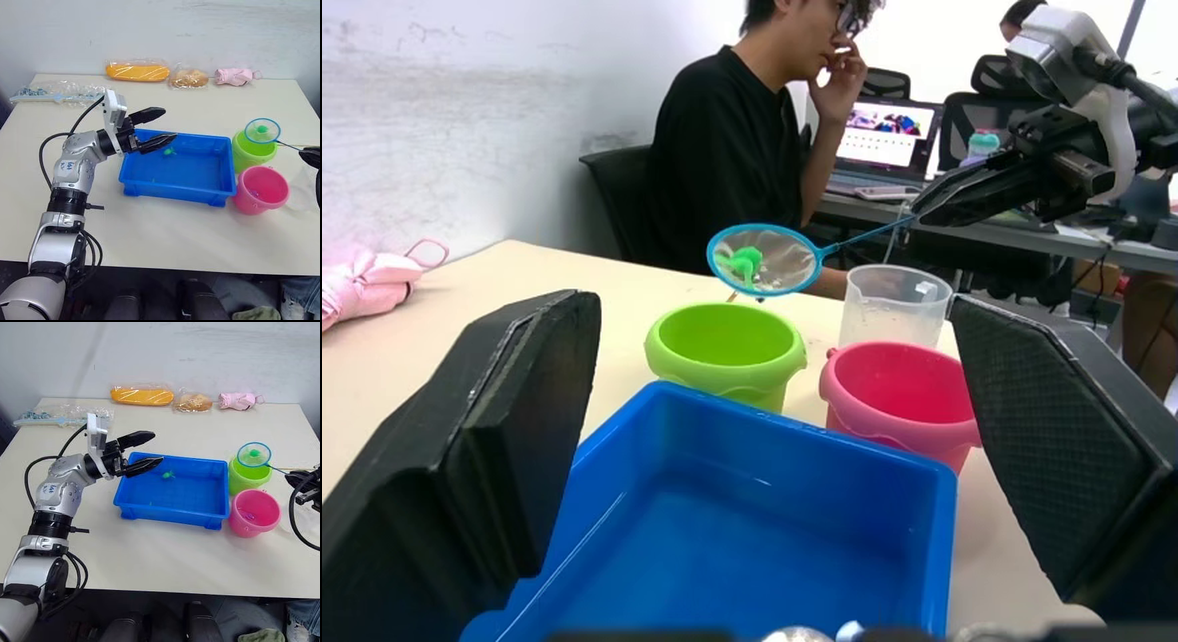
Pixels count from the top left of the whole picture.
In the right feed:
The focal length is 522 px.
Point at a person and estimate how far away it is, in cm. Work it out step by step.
Location: (738, 149)
Edges: (666, 96), (836, 155)
Span in the image = sqrt((836 - 666)^2 + (155 - 96)^2) = 180 px
Physical span: about 32.7 cm
Distance = focal length * physical span / span in the image = 522 * 32.7 / 180 = 94.8 cm
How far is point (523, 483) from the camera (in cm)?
6.4
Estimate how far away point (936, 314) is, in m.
0.386
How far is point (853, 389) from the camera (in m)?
0.376
